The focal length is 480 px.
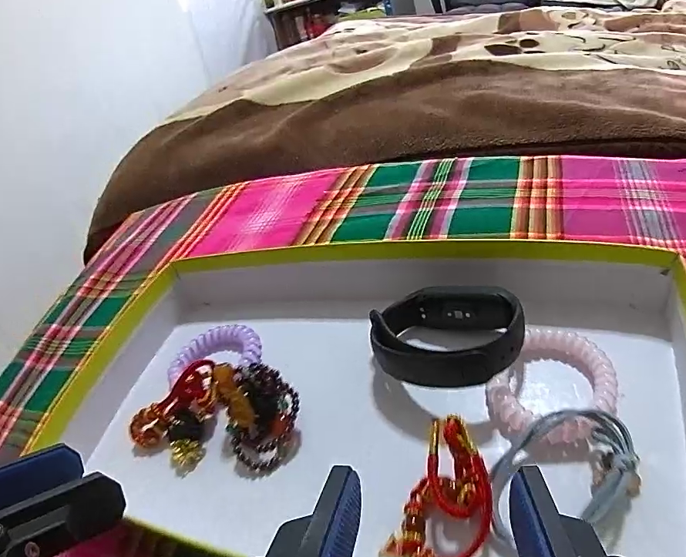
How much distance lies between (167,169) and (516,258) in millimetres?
742

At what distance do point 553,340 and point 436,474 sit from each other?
81 millimetres

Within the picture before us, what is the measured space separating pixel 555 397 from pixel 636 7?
2.533 metres

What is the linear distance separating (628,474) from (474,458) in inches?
1.97

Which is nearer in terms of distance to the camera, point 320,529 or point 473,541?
point 320,529

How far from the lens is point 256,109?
84.3 centimetres

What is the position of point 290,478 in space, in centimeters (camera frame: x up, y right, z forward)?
(-7.6, -2.2, 17.2)

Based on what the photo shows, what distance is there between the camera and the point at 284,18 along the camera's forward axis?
2503 mm

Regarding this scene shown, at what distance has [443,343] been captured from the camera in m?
0.204

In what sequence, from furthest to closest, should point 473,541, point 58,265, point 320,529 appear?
point 58,265 > point 473,541 > point 320,529

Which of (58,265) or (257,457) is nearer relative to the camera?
(257,457)

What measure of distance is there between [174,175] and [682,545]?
0.842 m

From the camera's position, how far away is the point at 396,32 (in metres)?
1.278

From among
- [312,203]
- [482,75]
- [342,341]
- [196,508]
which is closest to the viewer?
[196,508]

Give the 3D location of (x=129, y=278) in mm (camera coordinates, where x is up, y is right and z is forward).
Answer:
(6, -181, 372)

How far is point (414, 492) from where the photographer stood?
0.142 metres

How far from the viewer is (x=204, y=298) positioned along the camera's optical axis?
0.937ft

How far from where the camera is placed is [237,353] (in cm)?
24.4

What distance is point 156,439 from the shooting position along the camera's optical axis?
8.05 inches

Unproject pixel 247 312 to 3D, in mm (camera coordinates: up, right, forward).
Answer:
(-18, -55, 269)

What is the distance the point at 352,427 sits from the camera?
182 millimetres

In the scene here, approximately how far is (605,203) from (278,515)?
0.835 feet

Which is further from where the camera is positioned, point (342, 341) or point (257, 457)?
point (342, 341)
